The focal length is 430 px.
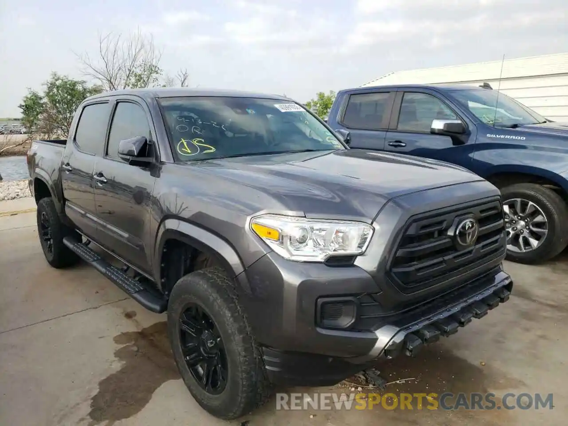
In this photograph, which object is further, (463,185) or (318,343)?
(463,185)

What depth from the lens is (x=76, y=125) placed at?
4316mm

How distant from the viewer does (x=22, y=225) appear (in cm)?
681

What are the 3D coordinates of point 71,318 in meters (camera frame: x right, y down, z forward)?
(-1.81, 0.90, 3.69)

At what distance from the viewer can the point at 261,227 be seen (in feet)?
6.61

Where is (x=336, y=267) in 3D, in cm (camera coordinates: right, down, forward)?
(23, 25, 193)

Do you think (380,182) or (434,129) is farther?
(434,129)

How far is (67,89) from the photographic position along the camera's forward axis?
17.1 metres

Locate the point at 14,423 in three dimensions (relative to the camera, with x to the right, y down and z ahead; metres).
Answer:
(-1.52, 1.19, 2.43)

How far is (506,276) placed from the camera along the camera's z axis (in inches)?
105

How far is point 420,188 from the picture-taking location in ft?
7.20

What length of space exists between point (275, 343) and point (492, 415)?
54.7 inches

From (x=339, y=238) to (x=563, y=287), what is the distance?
331 centimetres

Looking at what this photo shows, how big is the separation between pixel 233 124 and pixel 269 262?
1538 millimetres

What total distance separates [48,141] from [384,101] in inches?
165

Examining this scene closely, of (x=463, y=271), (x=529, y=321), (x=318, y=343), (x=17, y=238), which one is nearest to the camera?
(x=318, y=343)

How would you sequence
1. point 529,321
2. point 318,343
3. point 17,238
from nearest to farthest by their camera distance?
point 318,343
point 529,321
point 17,238

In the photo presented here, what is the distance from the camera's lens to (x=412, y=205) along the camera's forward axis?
2.04 m

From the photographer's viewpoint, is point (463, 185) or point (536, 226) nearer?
point (463, 185)

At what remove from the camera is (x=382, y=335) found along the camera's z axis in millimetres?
1944

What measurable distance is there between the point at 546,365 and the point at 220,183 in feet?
8.11

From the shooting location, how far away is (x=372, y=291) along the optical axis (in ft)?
6.38

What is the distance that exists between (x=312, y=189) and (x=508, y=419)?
168cm
